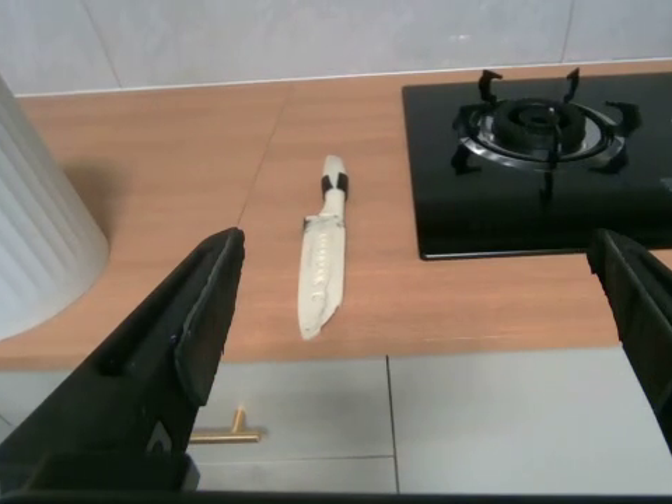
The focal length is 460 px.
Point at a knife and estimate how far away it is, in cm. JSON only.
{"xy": [321, 282], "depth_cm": 40.7}
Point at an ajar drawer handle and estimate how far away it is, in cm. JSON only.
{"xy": [230, 438], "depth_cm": 47.3}
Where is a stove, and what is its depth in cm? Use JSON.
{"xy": [665, 158], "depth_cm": 54.5}
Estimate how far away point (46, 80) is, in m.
0.831
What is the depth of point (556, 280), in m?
0.414
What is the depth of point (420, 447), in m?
0.526
